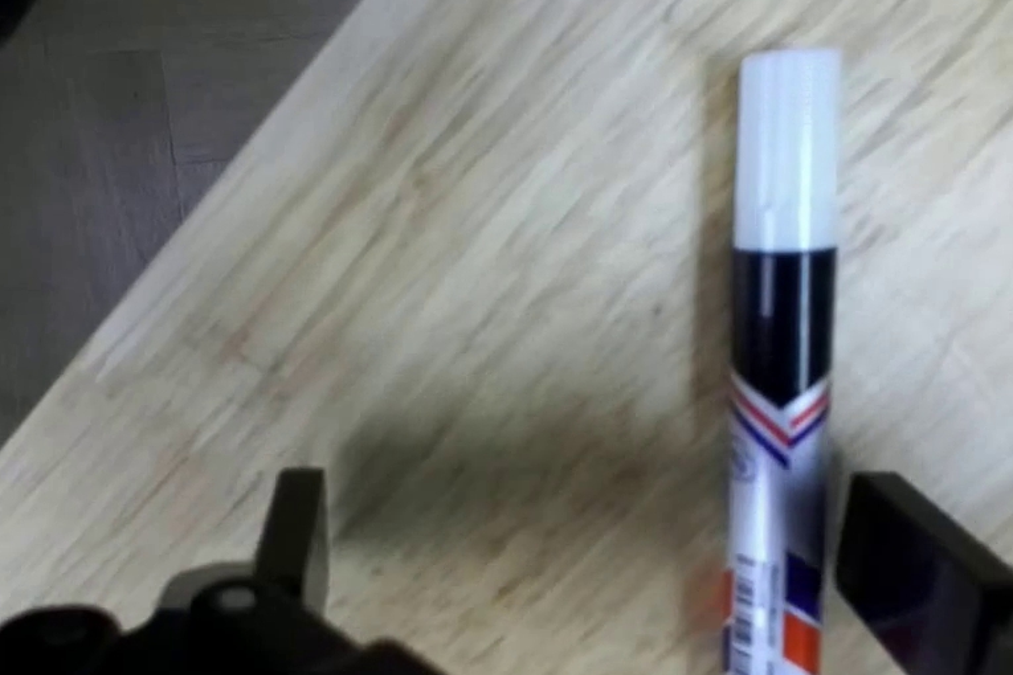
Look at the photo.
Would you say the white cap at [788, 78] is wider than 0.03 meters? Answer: no
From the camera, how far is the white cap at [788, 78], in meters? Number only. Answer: 0.138
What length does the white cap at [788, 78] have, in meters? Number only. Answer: 0.028
